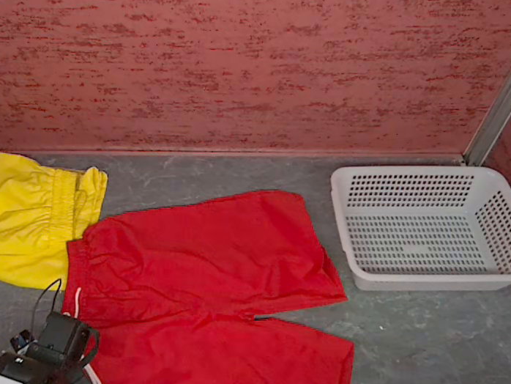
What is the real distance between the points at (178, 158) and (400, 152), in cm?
53.8
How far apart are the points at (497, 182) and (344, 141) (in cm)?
33.2
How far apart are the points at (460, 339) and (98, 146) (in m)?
0.864
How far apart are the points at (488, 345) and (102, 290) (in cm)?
70.7
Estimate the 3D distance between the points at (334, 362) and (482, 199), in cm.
48.6
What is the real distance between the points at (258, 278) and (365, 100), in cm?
46.9
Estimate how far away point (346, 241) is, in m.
0.963
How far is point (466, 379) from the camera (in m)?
0.910
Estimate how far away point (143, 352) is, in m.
0.906
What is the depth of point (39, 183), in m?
1.120
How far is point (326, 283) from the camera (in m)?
0.997
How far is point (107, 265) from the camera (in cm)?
100.9
